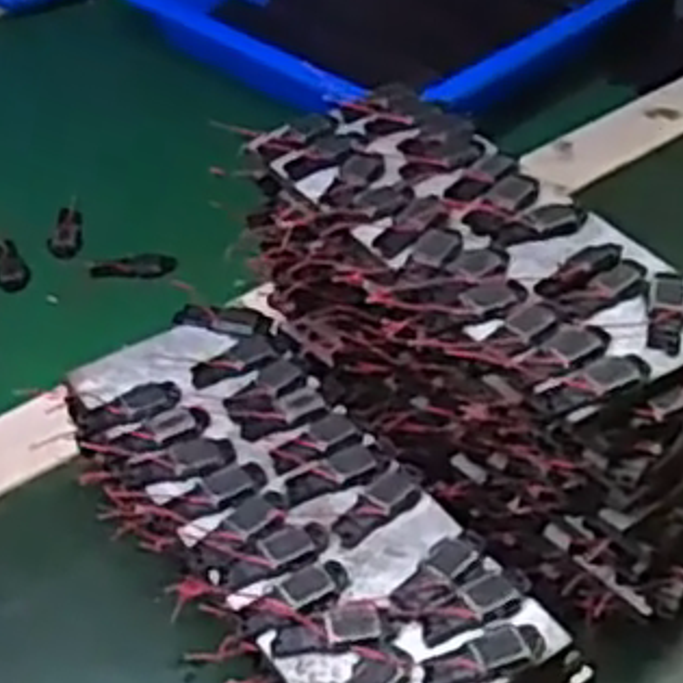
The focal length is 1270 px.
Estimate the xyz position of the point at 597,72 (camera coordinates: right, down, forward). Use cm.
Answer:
(15.2, -16.1, 75.9)

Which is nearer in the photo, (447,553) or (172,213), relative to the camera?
(447,553)

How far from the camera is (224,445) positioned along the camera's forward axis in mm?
456

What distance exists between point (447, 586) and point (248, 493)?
77 mm

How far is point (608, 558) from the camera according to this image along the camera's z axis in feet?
1.44

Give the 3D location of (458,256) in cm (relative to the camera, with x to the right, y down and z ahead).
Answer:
(4.1, -3.0, 45.0)

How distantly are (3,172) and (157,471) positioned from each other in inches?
18.98

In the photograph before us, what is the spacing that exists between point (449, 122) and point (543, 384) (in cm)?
15.7

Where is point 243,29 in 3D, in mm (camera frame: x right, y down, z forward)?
(-61, -194, 780)

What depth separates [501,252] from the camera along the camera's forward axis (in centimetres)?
45.4

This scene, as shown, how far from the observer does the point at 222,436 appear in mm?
460

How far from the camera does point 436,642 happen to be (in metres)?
0.39

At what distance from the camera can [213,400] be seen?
47.3 centimetres

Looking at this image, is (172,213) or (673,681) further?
(172,213)

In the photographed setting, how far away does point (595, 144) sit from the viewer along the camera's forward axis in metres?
0.71

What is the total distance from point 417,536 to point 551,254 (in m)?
0.11

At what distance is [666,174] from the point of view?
683 millimetres

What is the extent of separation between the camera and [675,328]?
0.42 metres

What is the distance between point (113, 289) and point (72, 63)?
0.939ft

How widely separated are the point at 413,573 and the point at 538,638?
4.5 centimetres
